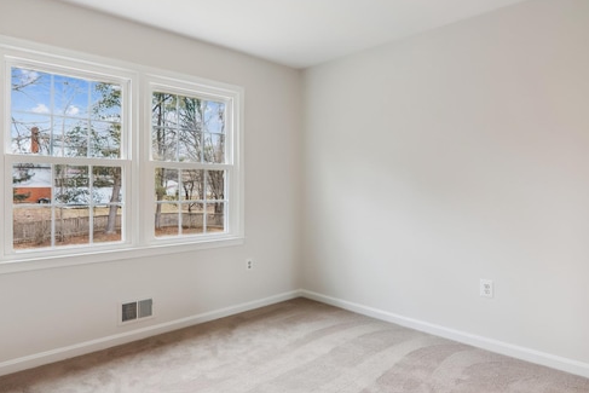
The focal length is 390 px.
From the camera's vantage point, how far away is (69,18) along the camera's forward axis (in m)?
2.64

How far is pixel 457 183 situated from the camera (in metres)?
3.18

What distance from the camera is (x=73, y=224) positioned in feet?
9.10

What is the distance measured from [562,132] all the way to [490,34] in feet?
2.93

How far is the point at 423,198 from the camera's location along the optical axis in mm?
3373

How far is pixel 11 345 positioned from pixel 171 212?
1459mm

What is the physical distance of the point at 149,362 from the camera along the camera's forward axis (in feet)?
8.67

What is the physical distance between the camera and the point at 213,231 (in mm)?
3691

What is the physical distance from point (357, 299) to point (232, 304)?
48.0 inches

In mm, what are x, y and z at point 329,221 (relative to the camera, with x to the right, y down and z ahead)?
(357, 265, 4107)

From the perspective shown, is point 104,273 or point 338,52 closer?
point 104,273

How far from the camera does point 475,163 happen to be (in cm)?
309

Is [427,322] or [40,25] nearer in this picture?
[40,25]

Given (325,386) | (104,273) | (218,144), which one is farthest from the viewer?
(218,144)

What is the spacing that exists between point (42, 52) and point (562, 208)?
3.68 meters

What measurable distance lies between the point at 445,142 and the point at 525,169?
614 mm

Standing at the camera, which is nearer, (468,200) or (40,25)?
(40,25)

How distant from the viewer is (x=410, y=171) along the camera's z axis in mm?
3457

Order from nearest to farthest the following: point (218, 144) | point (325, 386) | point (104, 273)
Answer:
point (325, 386)
point (104, 273)
point (218, 144)

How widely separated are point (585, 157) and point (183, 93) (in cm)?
305

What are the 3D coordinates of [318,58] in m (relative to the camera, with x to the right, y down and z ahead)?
(0.24, -1.42, 3.95)

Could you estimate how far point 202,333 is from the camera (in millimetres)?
3199

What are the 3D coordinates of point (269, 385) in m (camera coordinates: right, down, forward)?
(-0.16, 1.16, 2.39)
